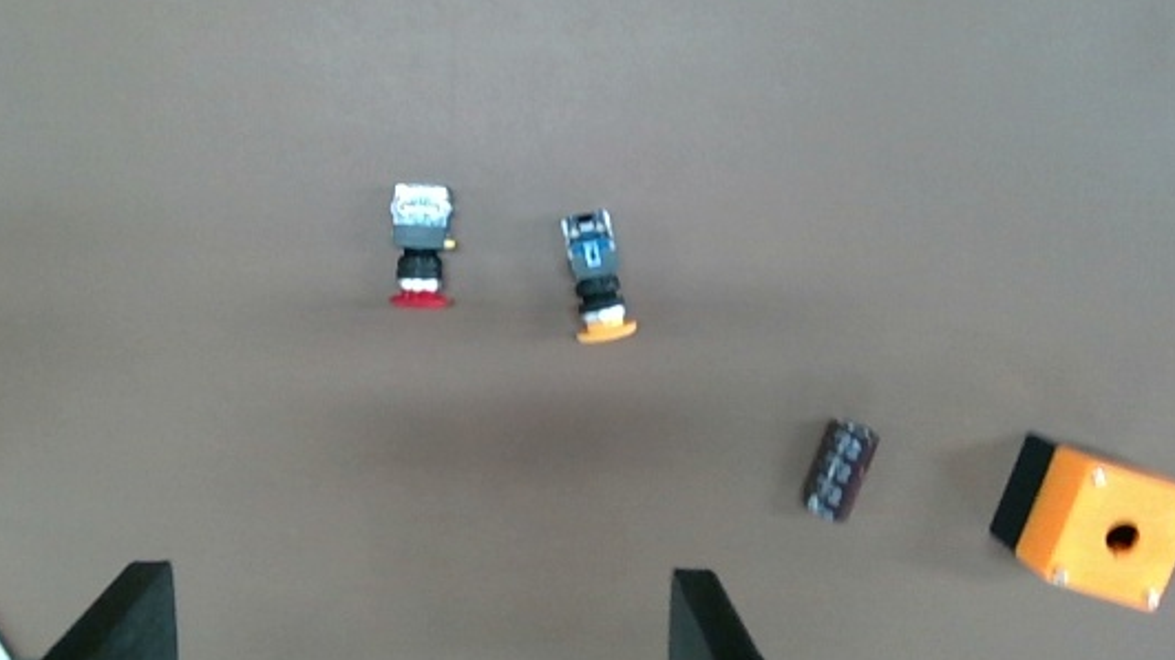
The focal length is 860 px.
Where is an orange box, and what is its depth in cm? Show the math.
Location: (1094, 519)
Opposite edges: (1070, 587), (1113, 462)
Span in pixels = √((1113 - 1070)² + (587 - 462)²) = 132 px
Physical span ≈ 8.3 cm
Distance = focal length · physical span / span in pixels = 860 · 8.3 / 132 = 54.1 cm
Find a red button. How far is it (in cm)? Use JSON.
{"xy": [420, 246], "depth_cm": 54.3}
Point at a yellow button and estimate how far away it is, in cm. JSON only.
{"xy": [597, 279], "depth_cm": 53.8}
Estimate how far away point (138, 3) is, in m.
0.547
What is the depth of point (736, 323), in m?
0.568
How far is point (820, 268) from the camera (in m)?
0.561
